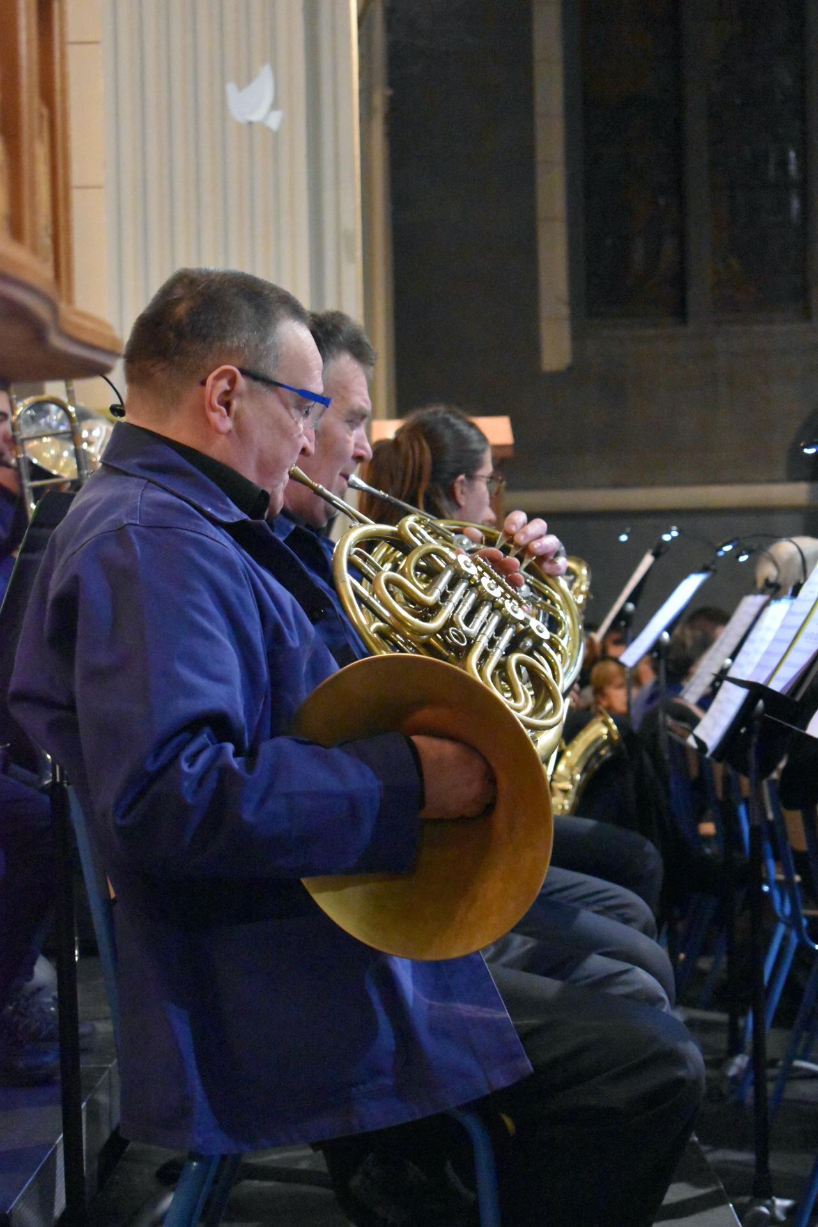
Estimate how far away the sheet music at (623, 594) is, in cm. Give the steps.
Edges: (652, 552), (594, 640)
Actual size ≈ 31.6 cm
Apparent size = √((652 - 594)² + (640 - 552)²) = 105 px
Focal length ≈ 1200 px
Depth = focal length · actual size / apparent size = 1200 · 31.6 / 105 = 361.1 cm
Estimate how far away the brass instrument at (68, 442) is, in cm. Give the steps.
Edges: (30, 397), (30, 518)
Actual size ≈ 23.4 cm
Apparent size = 518 - 397 = 121 px
Depth = focal length · actual size / apparent size = 1200 · 23.4 / 121 = 232.1 cm
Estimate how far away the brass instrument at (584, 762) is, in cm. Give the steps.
Edges: (612, 718), (552, 806)
Actual size ≈ 28.0 cm
Apparent size = √((612 - 552)² + (806 - 718)²) = 107 px
Depth = focal length · actual size / apparent size = 1200 · 28.0 / 107 = 314.0 cm
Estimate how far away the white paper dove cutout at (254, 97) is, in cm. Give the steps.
Edges: (269, 63), (269, 129)
Actual size ≈ 20.7 cm
Apparent size = 129 - 63 = 66 px
Depth = focal length · actual size / apparent size = 1200 · 20.7 / 66 = 376.4 cm
